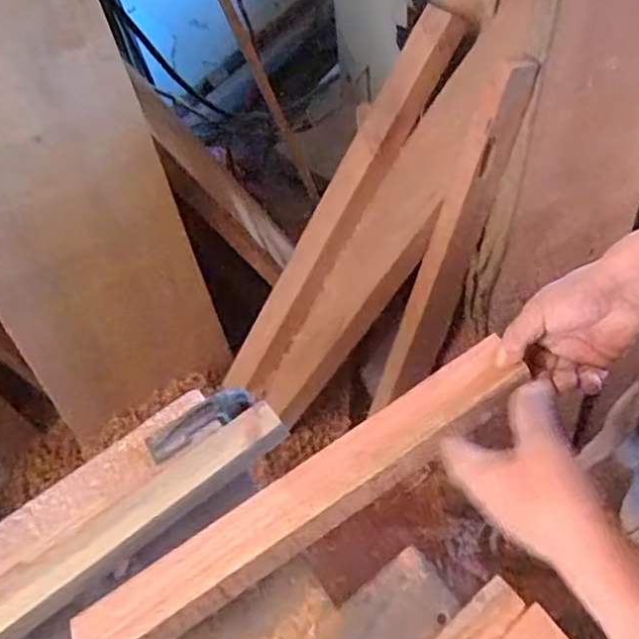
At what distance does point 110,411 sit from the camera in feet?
3.810

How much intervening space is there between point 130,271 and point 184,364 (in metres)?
0.221

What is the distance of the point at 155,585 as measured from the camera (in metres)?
0.564

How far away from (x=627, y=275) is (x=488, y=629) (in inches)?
11.60

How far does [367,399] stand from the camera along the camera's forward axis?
1.325 metres

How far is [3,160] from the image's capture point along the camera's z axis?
2.857 feet

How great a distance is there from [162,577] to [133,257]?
0.607 m

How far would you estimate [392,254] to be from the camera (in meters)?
1.039

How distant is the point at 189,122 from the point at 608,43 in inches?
38.76

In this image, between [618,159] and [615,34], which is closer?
[615,34]

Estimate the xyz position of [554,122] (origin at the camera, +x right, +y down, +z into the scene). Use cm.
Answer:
(30.6, -26.1, 78.5)

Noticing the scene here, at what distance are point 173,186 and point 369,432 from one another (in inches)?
26.43

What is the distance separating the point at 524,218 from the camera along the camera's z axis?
860 mm

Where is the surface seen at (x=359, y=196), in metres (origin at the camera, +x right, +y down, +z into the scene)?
(0.069, -0.212, 1.040)

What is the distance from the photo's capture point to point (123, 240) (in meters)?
1.036

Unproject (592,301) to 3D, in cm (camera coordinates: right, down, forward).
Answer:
(22.4, -1.9, 51.1)

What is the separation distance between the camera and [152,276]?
108.5 centimetres

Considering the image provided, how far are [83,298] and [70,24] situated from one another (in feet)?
1.340

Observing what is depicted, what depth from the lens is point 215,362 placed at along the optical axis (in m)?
1.225
